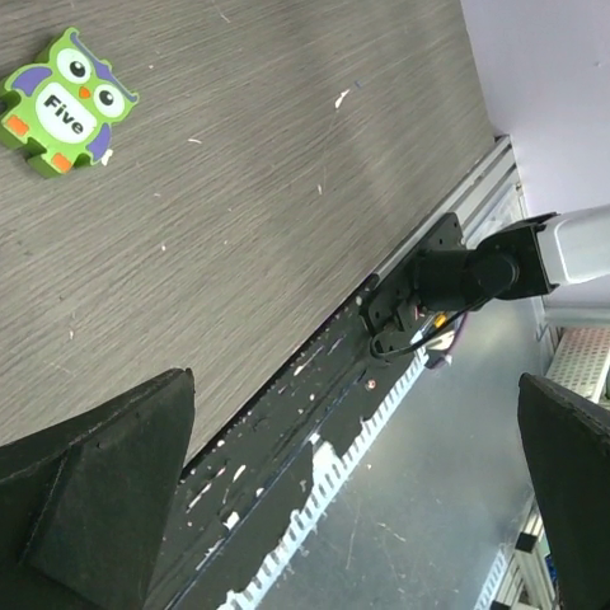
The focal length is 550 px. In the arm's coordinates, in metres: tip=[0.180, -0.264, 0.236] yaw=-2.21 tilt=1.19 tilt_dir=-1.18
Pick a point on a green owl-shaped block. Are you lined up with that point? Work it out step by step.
Green owl-shaped block: pixel (65, 95)
Going straight down, the gripper lands at: (21, 354)
Gap right in the image ~ 0.008 m
Gap up in the image ~ 0.135 m
Image right, in the arm's axes = (cos(yaw), sin(yaw)) = (cos(-2.21), sin(-2.21)) = (-0.597, -0.803)
Image up, in the arm's axes = (-sin(yaw), cos(yaw)) = (0.803, -0.597)
Move = gap right * image right + gap up * image up = 0.008 * (-0.597, -0.803) + 0.135 * (0.803, -0.597) = (0.104, -0.087) m
New position = tip + move = (0.180, -0.264) + (0.104, -0.087) = (0.284, -0.351) m
Distance to move = sqrt(0.104**2 + (-0.087)**2) = 0.136 m
Lined up (within 0.02 m)? 0.136 >= 0.02, so no
